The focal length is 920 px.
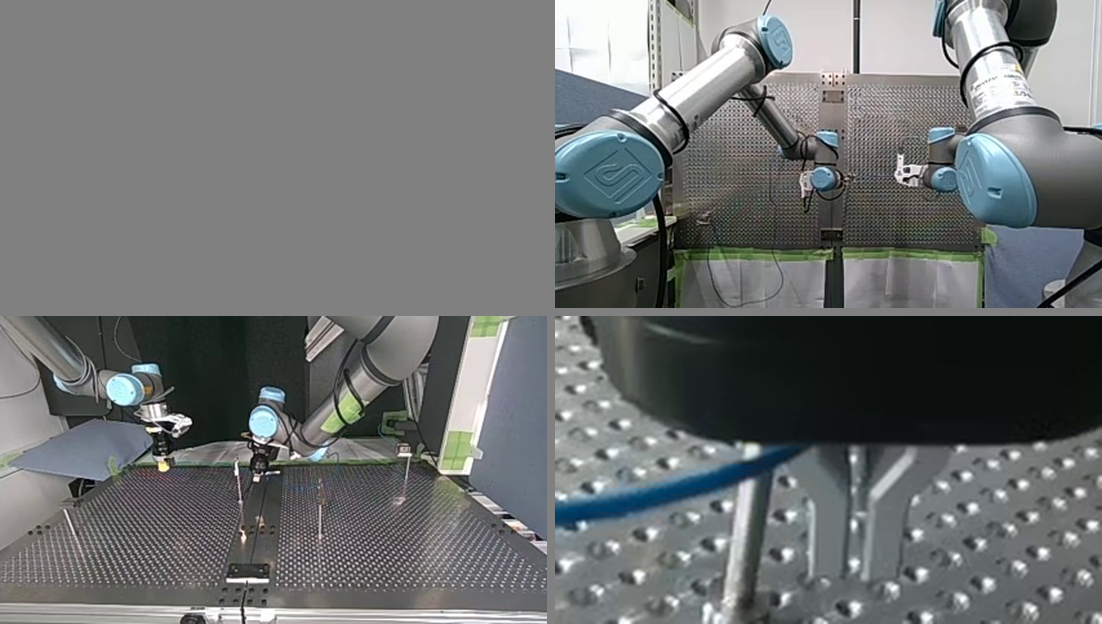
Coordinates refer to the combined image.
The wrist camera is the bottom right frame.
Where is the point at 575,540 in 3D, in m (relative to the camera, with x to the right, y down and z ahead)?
(-0.071, 0.020, 0.254)

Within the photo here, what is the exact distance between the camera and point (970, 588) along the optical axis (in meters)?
0.266

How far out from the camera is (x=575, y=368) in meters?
0.340

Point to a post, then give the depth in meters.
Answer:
[746, 534], 0.221 meters

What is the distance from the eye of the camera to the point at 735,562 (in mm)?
225

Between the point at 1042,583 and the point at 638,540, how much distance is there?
0.120 m

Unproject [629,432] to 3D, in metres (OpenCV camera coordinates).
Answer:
(-0.067, -0.013, 0.308)

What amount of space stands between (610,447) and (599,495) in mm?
29

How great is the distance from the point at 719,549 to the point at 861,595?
4.3 centimetres

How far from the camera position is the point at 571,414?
313 millimetres

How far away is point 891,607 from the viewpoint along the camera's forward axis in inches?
9.94

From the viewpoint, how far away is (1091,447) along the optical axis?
0.354 m

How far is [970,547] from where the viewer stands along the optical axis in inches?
11.43

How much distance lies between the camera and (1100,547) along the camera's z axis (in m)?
0.296
